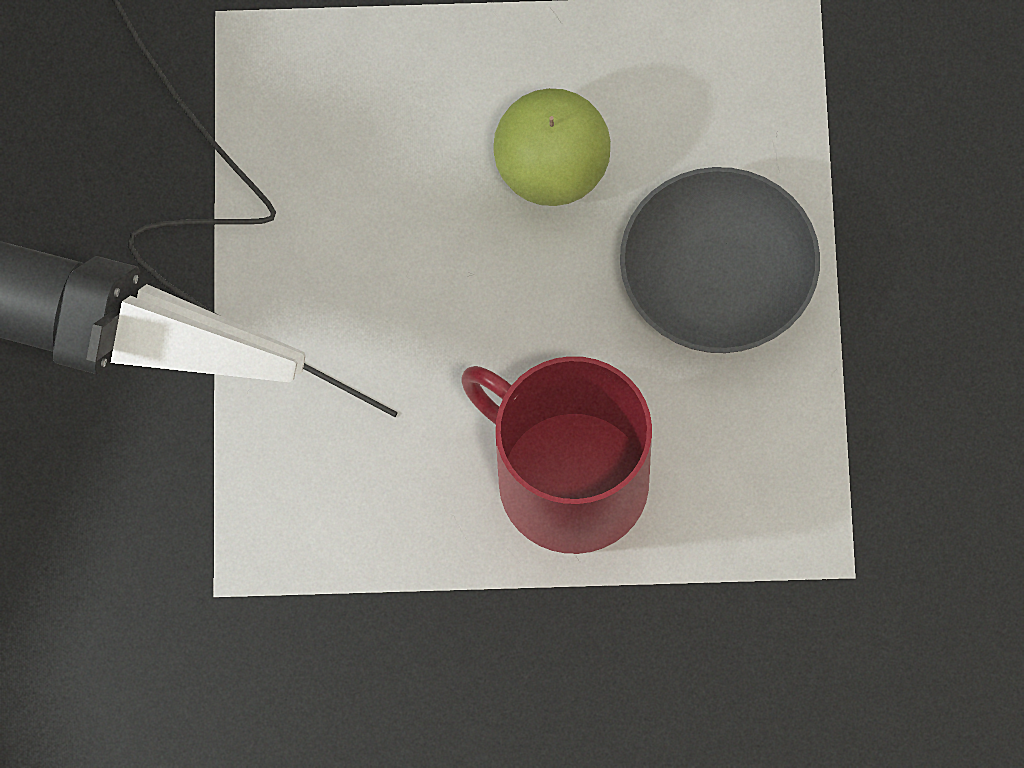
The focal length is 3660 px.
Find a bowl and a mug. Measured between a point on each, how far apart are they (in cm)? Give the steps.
Bowl: at (720, 259), depth: about 224.0 cm
Mug: at (568, 450), depth: about 219.9 cm
Offset across the image: about 14.9 cm
Depth offset = 224.0 - 219.9 = 4.1 cm
Straight-line distance = sqrt(offset across the image^2 + depth offset^2) = sqrt(14.9^2 + 4.1^2) = 15.5 cm
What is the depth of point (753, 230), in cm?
224.4
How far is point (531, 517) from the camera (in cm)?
214.0
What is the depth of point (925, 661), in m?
2.155
